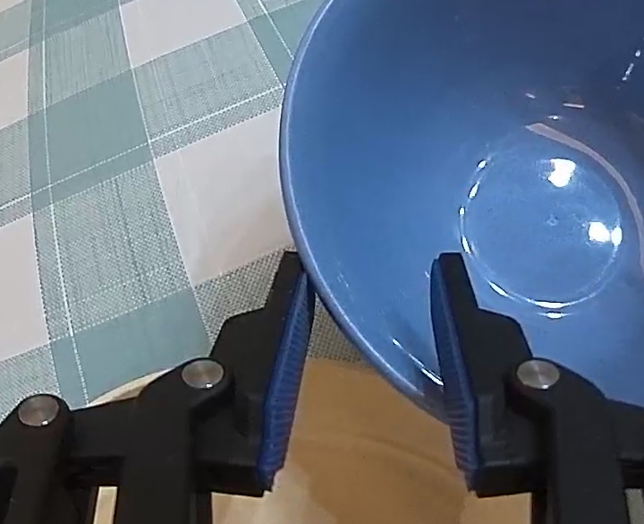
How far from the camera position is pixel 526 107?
20.1 centimetres

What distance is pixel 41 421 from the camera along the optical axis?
0.258 feet

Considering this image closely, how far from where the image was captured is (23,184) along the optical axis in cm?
32.9

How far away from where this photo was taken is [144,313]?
27.4cm

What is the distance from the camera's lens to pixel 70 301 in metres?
0.29

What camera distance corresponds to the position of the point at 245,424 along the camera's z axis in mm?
85

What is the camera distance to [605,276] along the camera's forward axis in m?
0.20

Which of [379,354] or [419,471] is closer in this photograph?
[379,354]

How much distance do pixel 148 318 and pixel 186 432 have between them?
20.5cm

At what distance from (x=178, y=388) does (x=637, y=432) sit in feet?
0.24

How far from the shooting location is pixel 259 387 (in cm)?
9.1

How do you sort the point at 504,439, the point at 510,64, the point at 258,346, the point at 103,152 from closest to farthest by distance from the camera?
the point at 504,439, the point at 258,346, the point at 510,64, the point at 103,152

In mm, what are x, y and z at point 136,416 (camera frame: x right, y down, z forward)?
(-29, 26, 82)

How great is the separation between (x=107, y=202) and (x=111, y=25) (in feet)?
0.59

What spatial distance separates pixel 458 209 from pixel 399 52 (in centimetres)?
6.6

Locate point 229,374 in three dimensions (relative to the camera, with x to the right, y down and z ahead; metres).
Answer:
(-0.016, 0.020, 0.091)

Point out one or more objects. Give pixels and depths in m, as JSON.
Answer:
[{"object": "worktop", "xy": [32, 102], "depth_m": 0.365}]

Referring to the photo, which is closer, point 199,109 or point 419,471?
point 419,471
